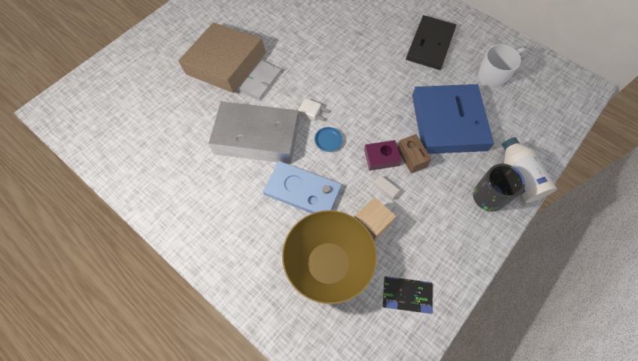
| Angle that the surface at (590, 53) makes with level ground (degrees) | 90 degrees |
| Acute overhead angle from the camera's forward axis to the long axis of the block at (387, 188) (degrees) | 48 degrees |
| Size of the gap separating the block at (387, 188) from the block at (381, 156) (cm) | 1.8cm |
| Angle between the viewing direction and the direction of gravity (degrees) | 24 degrees |
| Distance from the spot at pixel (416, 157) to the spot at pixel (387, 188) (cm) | 8.3cm |
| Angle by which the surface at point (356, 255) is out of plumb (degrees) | 39 degrees |
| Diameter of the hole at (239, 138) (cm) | 1.6cm |
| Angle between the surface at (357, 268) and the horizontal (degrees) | 52 degrees |
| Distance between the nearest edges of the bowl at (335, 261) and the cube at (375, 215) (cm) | 1.0cm |
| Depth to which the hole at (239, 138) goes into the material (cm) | 0.5cm |
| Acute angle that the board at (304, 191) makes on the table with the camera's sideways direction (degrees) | 22 degrees |
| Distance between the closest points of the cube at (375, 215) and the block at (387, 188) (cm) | 3.8cm |
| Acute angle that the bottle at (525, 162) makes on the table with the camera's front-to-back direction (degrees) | 18 degrees |
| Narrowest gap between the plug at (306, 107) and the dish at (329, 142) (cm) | 1.8cm |
